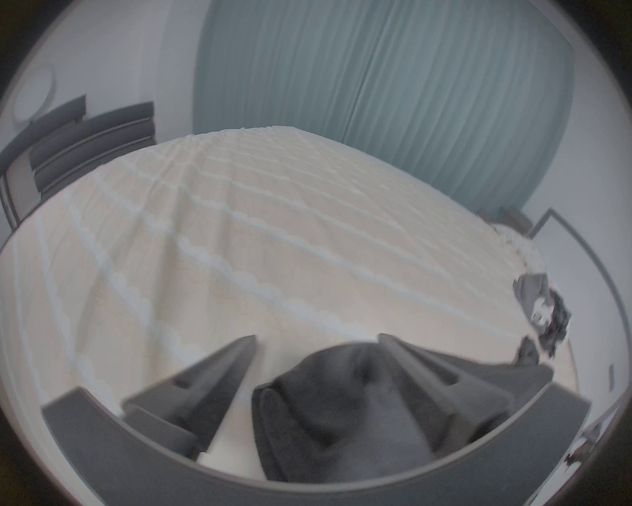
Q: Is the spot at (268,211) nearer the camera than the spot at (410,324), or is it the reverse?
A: spot at (410,324)
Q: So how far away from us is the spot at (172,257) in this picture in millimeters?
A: 135
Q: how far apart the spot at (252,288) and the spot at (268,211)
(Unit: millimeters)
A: 123
